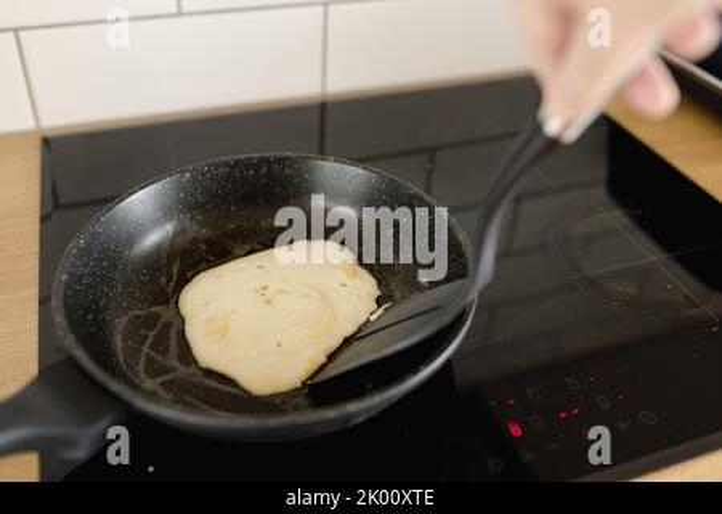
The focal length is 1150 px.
Need depth of the spatula near (451, 294) from the camera. Round it. Tell me briefly. The depth of the spatula near (451, 294) is 63 centimetres.
If you measured straight from the spatula near (451, 294) to the pancake near (276, 314) with a ruler, what would you get? Round it. Tell me briefly. Going straight from the spatula near (451, 294) to the pancake near (276, 314) covers 10 centimetres.
